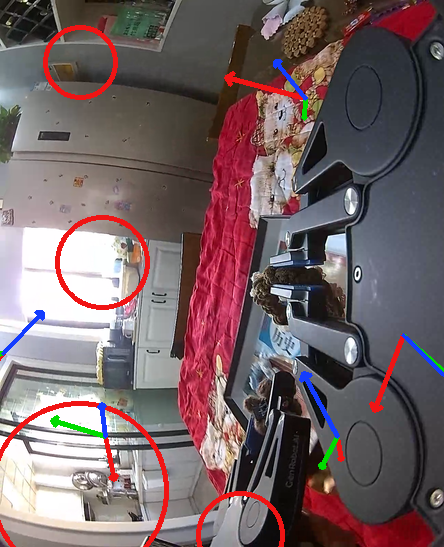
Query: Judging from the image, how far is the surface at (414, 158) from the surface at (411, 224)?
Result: 1.3 centimeters.
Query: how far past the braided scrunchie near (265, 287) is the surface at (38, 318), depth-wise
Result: 192.5 centimeters.
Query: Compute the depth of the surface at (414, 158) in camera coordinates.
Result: 3.4 centimeters.
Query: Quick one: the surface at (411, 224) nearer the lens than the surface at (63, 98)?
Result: Yes.
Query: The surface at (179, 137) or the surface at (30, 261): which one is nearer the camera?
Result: The surface at (179, 137).
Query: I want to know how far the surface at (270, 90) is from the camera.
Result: 39.2 centimeters.
